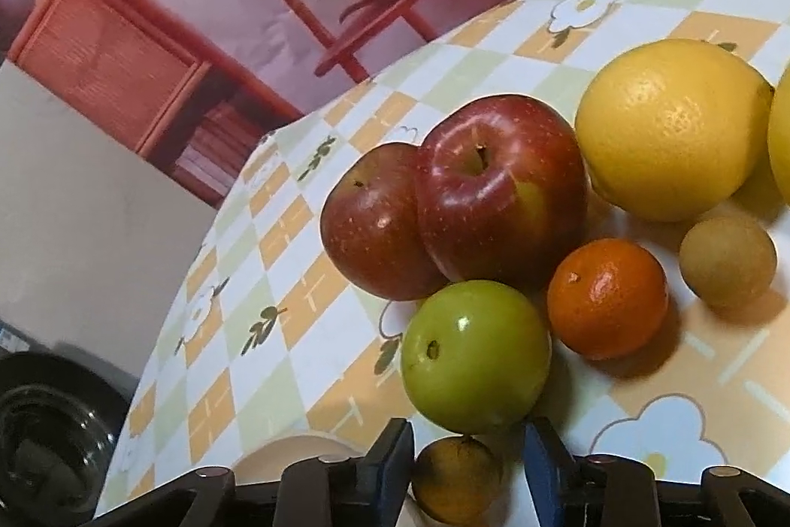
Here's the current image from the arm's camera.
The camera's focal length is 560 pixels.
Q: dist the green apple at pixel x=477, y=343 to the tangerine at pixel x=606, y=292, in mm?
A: 38 mm or so.
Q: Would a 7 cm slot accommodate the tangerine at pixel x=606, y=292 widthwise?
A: Yes
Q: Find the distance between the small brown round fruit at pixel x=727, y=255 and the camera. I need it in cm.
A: Roughly 13.3 cm.
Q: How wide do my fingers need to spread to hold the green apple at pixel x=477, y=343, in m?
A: Somewhere near 0.044 m.
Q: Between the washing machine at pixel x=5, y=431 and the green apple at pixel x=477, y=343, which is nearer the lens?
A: Going with the green apple.
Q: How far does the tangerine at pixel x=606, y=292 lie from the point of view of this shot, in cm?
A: Somewhere near 14.8 cm.
